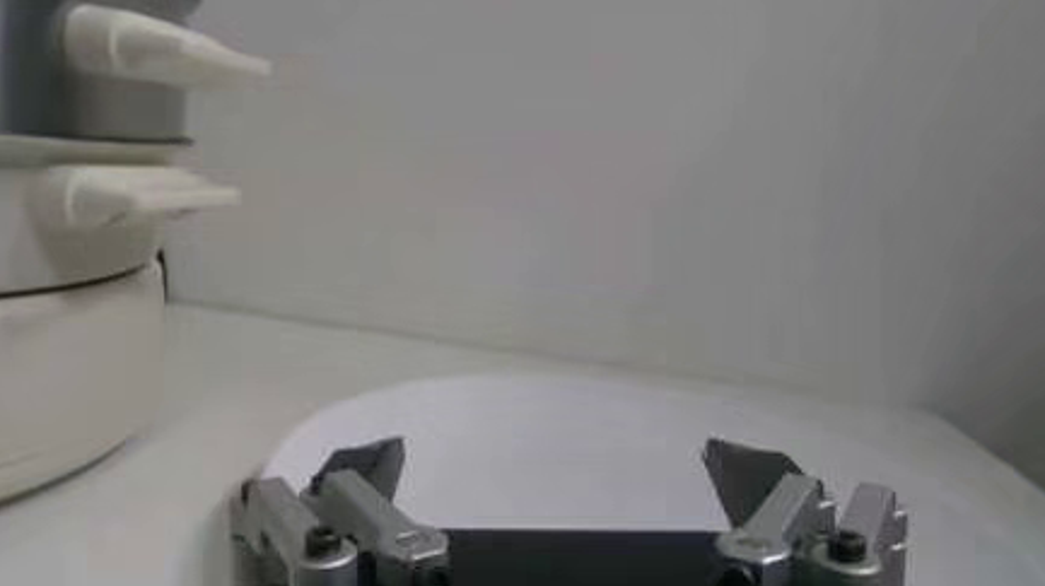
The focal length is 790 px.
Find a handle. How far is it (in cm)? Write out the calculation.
Location: (129, 44)
Edge pixels: (63, 34), (270, 68)
Size in the image = √((270 - 63)² + (68 - 34)²) = 210 px
Real size ≈ 8.4 cm
Depth = focal length · real size / size in the image = 790 · 8.4 / 210 = 31.6 cm
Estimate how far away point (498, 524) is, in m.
0.343
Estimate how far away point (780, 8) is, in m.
0.599
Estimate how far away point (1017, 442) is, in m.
0.646
